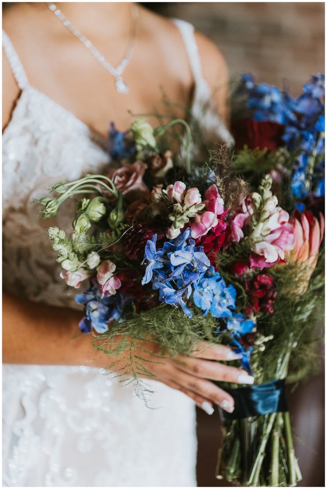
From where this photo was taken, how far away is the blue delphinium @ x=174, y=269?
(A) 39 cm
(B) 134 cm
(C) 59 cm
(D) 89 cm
A

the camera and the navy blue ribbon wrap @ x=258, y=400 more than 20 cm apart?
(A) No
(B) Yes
B

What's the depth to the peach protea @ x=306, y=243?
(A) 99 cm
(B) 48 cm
B

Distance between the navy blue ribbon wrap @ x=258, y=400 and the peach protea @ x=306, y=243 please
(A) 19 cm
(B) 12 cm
A

